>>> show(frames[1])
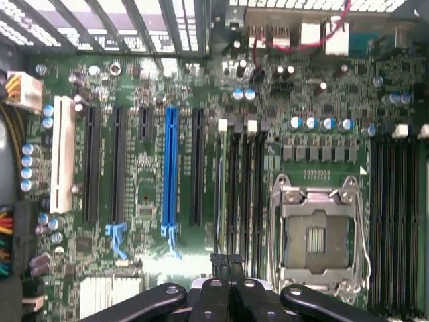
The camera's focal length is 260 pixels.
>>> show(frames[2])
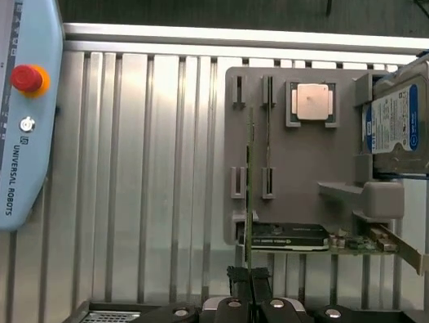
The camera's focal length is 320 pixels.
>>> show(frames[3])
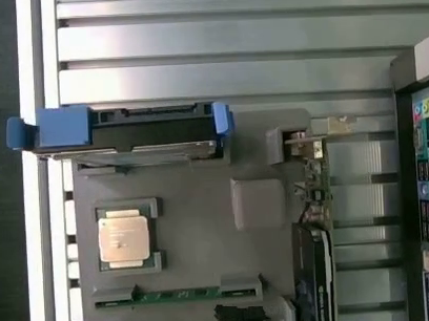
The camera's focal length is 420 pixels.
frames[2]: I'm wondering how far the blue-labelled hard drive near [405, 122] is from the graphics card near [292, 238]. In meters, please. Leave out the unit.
0.153
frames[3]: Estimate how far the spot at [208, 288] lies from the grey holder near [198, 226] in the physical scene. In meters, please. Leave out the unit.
0.054
